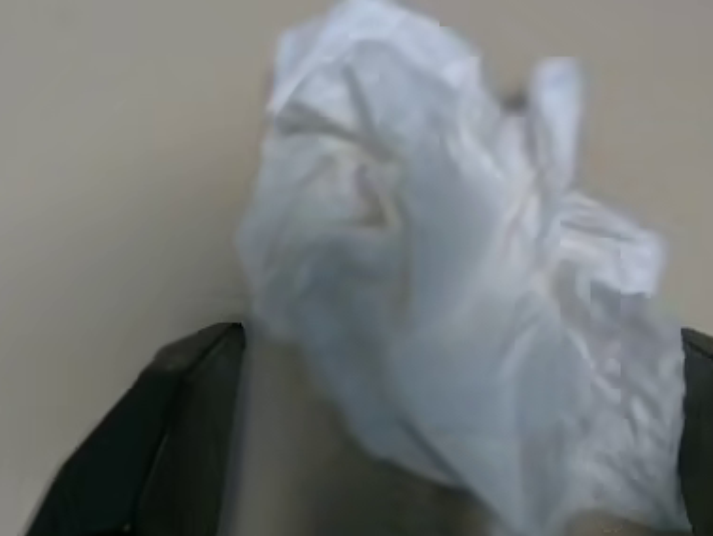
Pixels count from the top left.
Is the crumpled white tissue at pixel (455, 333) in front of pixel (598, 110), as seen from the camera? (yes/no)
yes
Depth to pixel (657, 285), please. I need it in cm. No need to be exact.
13cm
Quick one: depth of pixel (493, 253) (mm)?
114mm
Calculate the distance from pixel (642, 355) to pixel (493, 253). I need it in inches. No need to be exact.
1in
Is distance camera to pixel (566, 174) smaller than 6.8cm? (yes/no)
no
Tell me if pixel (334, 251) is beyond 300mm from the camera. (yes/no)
no
